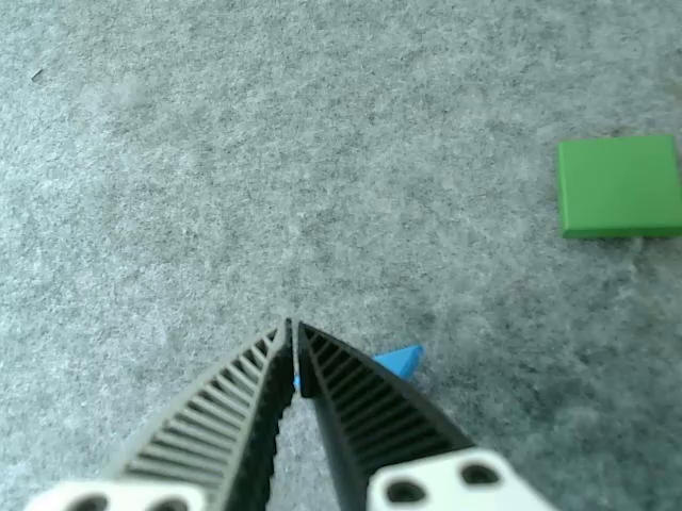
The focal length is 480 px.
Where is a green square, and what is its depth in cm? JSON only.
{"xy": [618, 198], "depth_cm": 15.8}
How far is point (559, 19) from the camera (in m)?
0.20
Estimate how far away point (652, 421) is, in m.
0.14
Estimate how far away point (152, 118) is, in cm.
24.6
